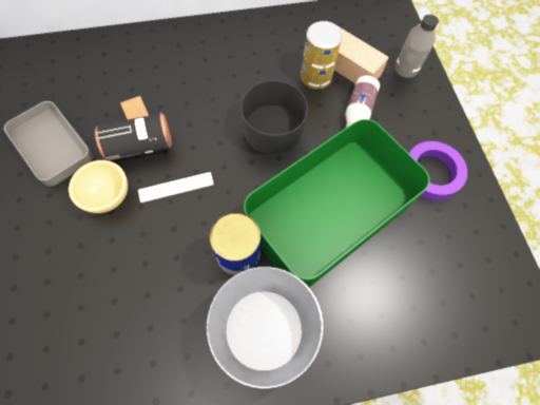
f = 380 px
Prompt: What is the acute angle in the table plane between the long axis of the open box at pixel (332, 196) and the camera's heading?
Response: roughly 48 degrees

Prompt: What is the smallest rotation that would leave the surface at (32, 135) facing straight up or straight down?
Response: roughly 0 degrees

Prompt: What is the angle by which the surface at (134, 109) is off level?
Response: roughly 0 degrees

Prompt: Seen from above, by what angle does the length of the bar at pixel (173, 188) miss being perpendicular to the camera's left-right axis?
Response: roughly 70 degrees

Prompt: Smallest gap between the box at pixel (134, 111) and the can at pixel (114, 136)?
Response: roughly 1.8 cm

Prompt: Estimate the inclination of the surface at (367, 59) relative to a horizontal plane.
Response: roughly 0 degrees

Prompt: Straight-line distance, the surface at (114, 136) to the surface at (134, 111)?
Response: roughly 10.6 cm

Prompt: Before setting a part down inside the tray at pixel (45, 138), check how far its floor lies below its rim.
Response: roughly 2.1 cm

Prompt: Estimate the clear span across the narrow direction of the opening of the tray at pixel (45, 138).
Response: roughly 9.6 cm

